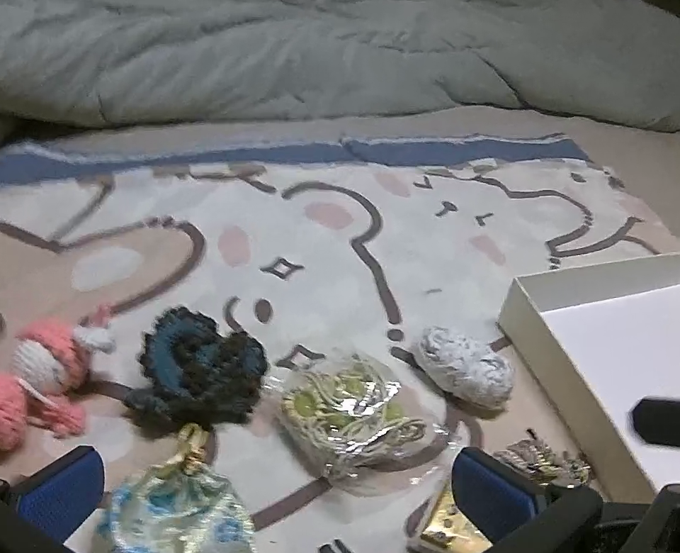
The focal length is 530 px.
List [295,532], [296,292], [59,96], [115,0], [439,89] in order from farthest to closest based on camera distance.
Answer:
[439,89] > [115,0] > [59,96] > [296,292] > [295,532]

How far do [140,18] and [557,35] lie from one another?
816 mm

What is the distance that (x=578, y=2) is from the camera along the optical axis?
1056mm

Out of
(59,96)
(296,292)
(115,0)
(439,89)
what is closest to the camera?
(296,292)

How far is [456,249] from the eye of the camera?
52.6cm

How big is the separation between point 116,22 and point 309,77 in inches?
11.08

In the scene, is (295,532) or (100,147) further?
(100,147)

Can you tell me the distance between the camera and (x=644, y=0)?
1224 millimetres

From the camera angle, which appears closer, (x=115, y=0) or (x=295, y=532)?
(x=295, y=532)

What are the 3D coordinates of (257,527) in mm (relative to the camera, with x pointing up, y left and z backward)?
(-146, 46, -282)

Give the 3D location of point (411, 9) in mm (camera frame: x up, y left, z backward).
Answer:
(456, -132, -820)

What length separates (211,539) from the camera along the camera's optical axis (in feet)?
0.812

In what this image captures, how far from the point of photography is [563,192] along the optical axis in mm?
654

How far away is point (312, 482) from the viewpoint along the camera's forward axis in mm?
310

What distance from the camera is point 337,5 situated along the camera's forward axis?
2.798 ft

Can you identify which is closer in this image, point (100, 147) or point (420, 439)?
point (420, 439)

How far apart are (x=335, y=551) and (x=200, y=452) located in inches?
3.91

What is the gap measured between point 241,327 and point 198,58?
1.429 feet

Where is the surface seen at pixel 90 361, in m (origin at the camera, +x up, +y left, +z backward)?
(-0.060, 0.182, -0.353)

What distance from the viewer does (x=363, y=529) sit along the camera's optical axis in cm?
29.0

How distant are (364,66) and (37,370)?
0.636 metres

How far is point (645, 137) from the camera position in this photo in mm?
953

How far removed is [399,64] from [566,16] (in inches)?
21.87
